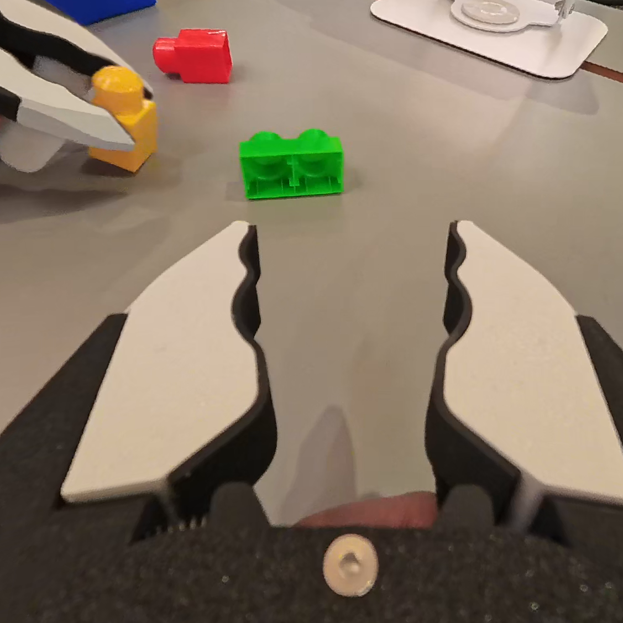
the point at <575, 182> distance from viewpoint ... 294 mm
estimated depth of the point at <229, 92> ... 361 mm
the point at <517, 311> z-depth ... 88 mm
the point at <108, 207> depth (from camera) ... 289 mm
